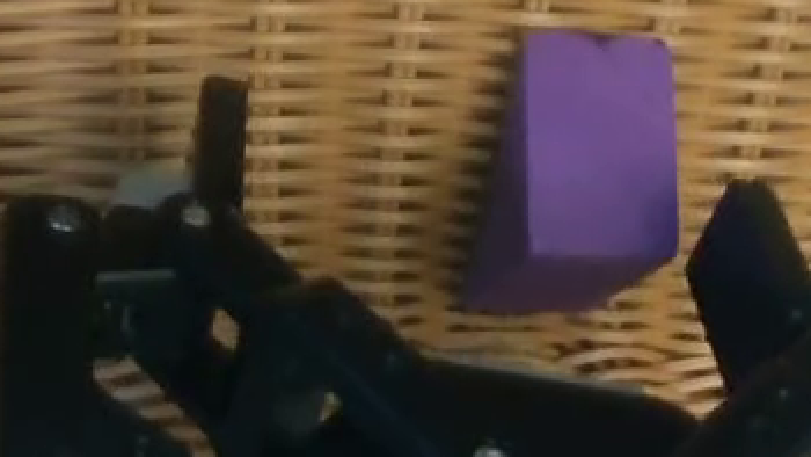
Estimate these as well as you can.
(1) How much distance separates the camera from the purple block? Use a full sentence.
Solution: The photo places the purple block at a depth of 25.3 cm.
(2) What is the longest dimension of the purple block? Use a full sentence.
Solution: Tip to tip, the purple block measures about 5.4 cm.
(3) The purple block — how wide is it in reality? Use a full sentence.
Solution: The breadth of the purple block is about 3.2 cm.
